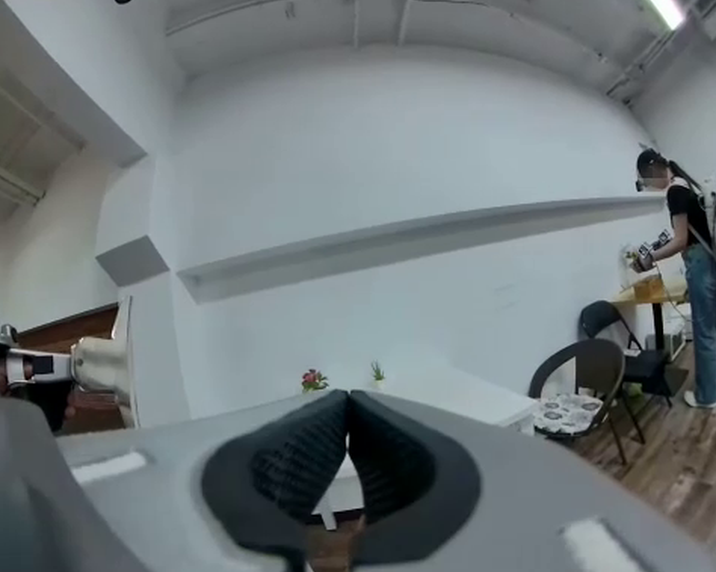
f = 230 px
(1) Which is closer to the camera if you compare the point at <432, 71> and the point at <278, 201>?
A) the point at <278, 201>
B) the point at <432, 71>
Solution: A)
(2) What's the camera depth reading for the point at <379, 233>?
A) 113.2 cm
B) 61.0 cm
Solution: A)
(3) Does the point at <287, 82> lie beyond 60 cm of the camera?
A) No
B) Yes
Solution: B)
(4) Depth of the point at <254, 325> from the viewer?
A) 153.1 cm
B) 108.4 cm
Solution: B)
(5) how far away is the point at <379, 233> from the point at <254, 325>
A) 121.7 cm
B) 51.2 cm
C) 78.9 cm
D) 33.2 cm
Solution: C)
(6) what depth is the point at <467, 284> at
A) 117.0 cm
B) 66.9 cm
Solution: A)
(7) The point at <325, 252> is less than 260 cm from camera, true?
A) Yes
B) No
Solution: A)
